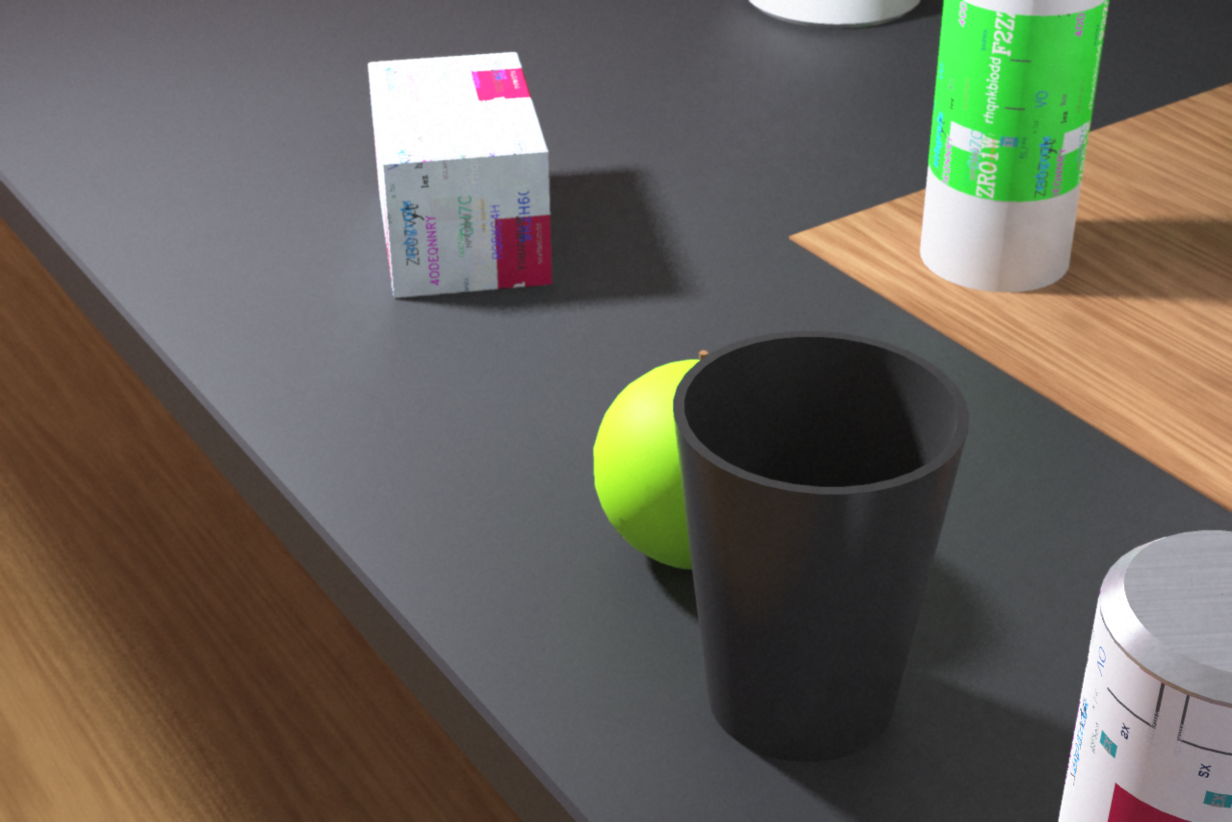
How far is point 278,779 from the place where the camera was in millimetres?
1363

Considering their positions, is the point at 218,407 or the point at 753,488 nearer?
the point at 753,488

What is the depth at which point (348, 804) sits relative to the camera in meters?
1.341

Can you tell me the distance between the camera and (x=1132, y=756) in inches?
14.16

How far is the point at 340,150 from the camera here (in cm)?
83.9

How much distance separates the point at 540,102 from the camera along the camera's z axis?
0.882 meters

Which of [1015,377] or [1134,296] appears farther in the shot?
[1134,296]

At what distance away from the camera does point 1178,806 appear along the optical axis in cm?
35.7

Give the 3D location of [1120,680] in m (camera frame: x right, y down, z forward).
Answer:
(0.098, 0.052, 0.356)

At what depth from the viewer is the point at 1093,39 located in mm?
677

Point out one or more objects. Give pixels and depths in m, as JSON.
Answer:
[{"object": "cup", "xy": [812, 554], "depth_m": 0.458}]

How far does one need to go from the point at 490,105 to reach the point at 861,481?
11.18 inches

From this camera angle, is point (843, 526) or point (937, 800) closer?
point (843, 526)

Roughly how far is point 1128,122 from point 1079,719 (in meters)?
0.535

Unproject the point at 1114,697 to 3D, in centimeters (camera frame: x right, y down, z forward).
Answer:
(9.8, 5.6, 36.0)

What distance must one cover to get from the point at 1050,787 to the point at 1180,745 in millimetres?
157

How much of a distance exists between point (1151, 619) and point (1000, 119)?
367mm

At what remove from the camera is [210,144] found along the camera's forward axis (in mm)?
845
